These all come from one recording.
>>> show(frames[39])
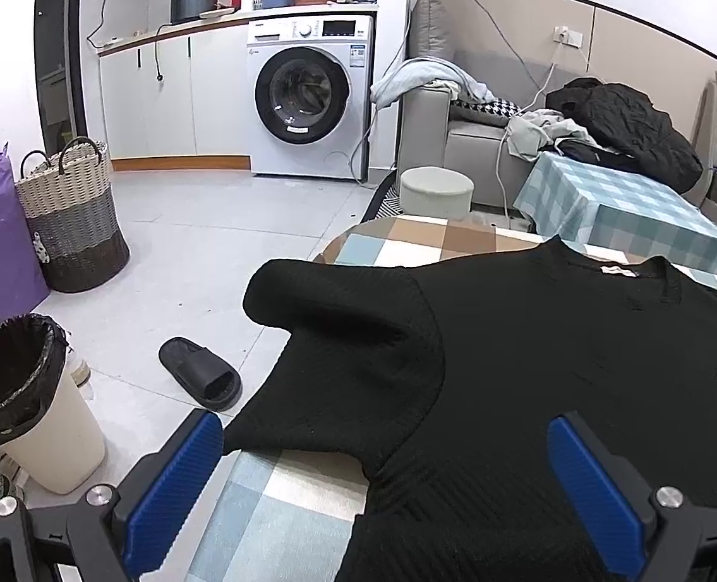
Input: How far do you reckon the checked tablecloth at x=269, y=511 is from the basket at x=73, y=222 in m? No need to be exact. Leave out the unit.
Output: 1.40
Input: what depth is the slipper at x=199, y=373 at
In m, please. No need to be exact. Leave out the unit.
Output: 0.93
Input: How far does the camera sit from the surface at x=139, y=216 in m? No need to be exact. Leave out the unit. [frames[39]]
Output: 1.82
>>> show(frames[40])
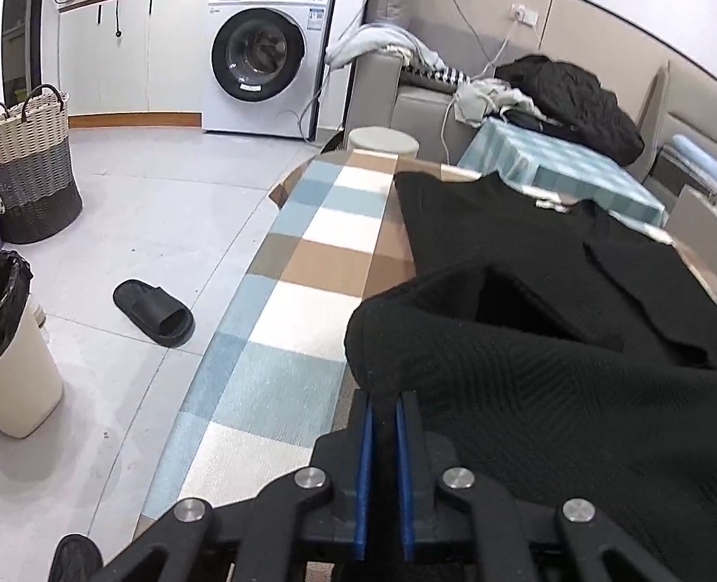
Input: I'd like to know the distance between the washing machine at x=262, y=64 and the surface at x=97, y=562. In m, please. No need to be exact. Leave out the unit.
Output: 2.21
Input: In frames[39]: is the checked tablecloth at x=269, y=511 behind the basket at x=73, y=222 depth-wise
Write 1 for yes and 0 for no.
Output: 0
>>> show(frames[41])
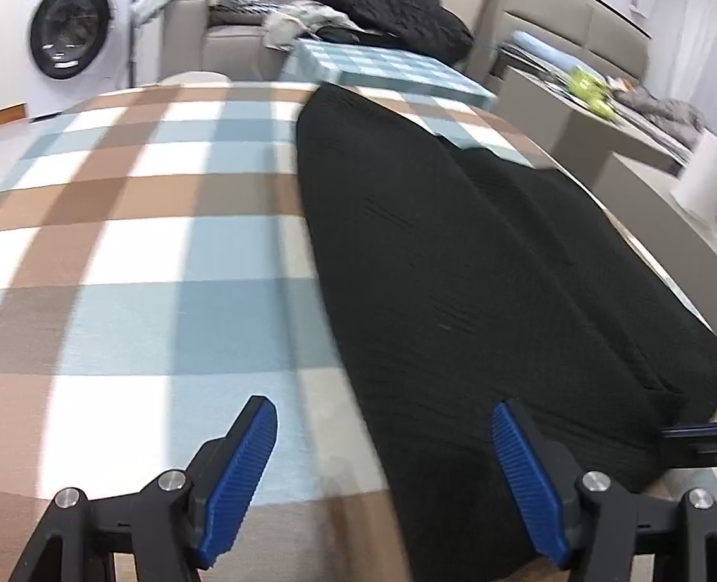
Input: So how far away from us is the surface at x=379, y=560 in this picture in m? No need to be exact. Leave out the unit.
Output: 0.14
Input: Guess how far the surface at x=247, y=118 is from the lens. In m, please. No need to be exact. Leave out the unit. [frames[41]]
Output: 0.43
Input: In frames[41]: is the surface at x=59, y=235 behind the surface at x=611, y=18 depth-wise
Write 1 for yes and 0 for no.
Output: 0
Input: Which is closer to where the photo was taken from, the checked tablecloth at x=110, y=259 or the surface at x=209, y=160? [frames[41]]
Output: checked tablecloth at x=110, y=259
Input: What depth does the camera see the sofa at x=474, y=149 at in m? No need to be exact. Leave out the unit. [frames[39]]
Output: 1.66
